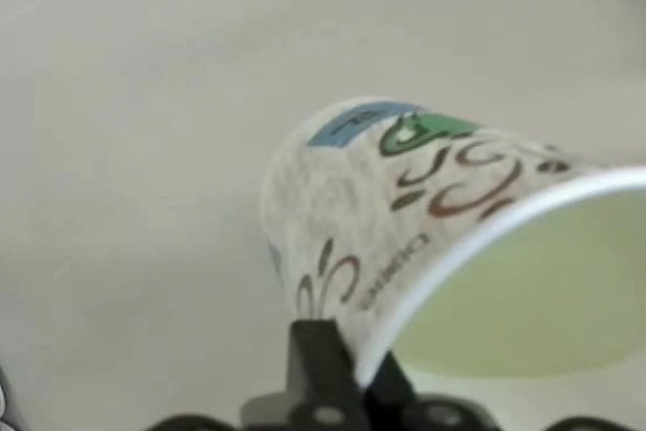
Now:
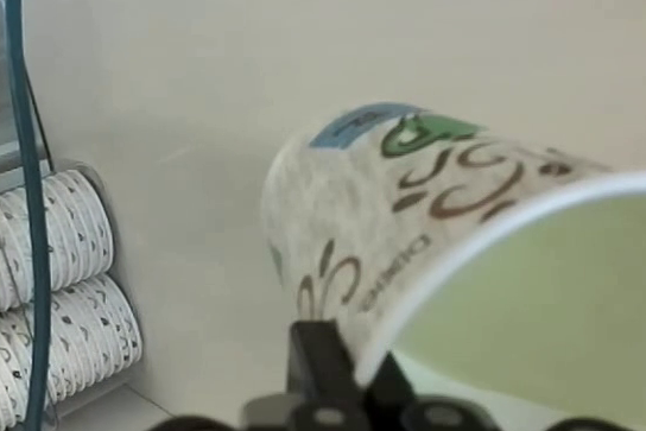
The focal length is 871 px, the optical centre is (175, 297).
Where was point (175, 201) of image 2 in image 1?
[61, 337]
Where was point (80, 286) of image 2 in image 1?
out of view
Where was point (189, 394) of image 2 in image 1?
out of view
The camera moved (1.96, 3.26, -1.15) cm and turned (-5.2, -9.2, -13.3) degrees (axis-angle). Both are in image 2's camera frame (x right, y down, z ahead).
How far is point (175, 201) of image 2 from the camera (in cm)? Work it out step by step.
Match in image 1: (61, 337)
Lens distortion: small
Without the rotation = (61, 337) rotated by (5.2, 9.2, 13.3) degrees = (203, 247)
Disparity in y = 247 - 201 = 46 px
Pixels from centre = 247 - 297 = -50 px
Depth = (focal length * move down - pixels from centre * move ahead) / disparity = (871 * 3.26 - (-50) * (-1.15)) / 46 = (2839.46 - 57.5) / 46 = 2781.96 / 46 = 60.5 cm
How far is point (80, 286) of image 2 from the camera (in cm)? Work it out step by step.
Match in image 1: out of view, so can't triangulate
Depth: about 71.9 cm
